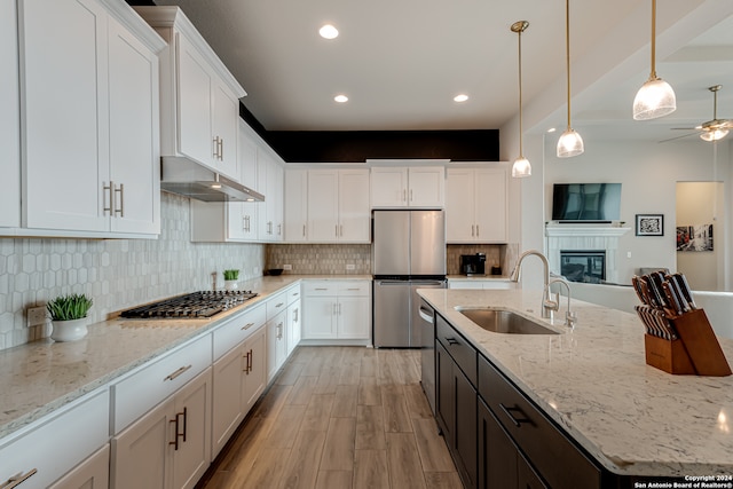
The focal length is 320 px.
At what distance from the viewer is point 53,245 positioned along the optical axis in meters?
1.50

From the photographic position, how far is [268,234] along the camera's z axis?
12.5 ft

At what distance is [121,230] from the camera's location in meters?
1.47

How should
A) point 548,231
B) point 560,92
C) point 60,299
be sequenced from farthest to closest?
point 548,231 > point 560,92 > point 60,299

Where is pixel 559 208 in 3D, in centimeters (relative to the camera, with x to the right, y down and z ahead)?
(329, -61, 546)

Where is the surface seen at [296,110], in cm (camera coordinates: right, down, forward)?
(-86, -164, 393)

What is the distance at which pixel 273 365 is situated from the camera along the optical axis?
291 centimetres

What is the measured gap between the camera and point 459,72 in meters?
3.06

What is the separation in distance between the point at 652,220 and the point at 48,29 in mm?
7702

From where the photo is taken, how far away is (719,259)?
5.70 m

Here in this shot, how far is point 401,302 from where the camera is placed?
411 centimetres

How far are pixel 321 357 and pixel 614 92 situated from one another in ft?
14.3

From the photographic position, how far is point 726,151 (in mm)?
5492

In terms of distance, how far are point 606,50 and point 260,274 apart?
4258mm

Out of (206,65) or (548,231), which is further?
(548,231)

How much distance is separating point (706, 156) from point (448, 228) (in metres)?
5.04

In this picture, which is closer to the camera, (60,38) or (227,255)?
(60,38)

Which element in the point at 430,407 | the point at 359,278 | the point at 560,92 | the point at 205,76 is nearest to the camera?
the point at 205,76

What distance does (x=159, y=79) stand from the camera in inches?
68.4

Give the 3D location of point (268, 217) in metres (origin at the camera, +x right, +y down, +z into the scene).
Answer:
(-1.16, -0.33, 3.81)

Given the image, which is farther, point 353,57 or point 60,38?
point 353,57

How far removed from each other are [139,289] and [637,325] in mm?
2815

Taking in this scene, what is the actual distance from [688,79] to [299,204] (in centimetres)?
447
